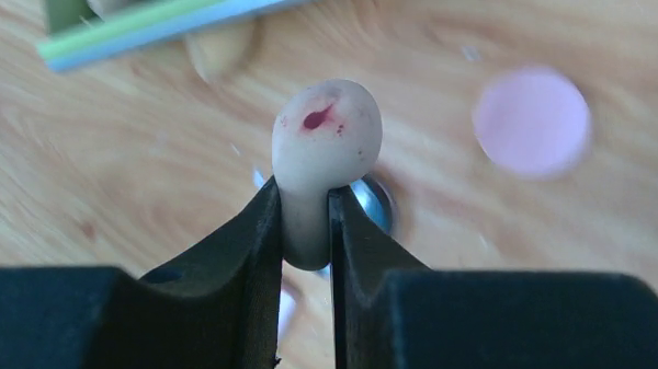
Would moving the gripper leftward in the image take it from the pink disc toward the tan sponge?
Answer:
yes
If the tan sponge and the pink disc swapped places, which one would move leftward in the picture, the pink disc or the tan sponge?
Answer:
the pink disc
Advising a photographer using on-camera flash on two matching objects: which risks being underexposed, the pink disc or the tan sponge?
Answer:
the pink disc
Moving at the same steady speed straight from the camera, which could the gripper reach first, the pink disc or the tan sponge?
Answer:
the tan sponge
